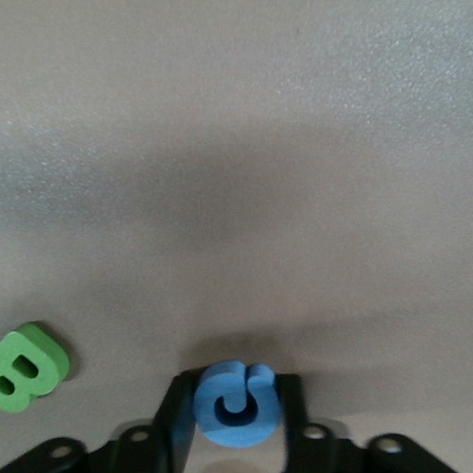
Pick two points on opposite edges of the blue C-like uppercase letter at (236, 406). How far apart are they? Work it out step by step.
Actual span ≈ 3.0 cm
Edges: (236, 361), (236, 447)
Span in the image = 447 - 361 = 86 px
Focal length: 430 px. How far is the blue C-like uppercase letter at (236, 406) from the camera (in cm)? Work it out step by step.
Distance = focal length * actual span / span in the image = 430 * 3.0 / 86 = 15.0 cm
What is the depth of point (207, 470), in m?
0.17
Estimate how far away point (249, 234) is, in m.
0.14
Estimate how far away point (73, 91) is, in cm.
13.2
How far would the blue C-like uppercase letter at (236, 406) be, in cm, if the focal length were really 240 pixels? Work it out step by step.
Distance = focal length * actual span / span in the image = 240 * 3.0 / 86 = 8.4 cm
